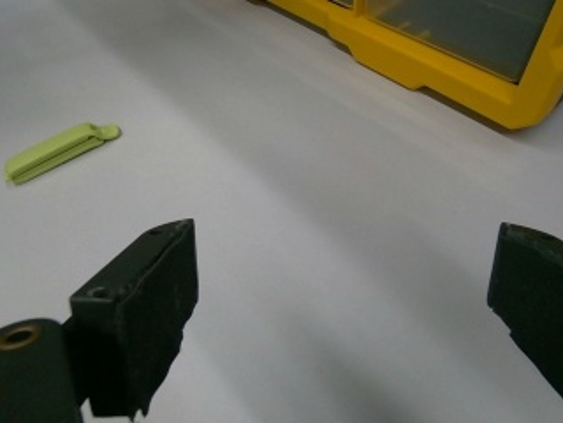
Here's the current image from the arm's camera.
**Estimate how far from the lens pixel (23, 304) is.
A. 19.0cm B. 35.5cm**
A. 19.0cm

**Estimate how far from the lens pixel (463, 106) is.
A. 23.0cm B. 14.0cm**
A. 23.0cm

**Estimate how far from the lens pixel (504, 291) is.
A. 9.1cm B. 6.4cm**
A. 9.1cm

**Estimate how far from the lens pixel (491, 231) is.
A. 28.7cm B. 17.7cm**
B. 17.7cm

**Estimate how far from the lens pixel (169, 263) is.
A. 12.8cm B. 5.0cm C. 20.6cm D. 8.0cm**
D. 8.0cm

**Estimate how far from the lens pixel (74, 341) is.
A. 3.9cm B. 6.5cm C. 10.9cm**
B. 6.5cm

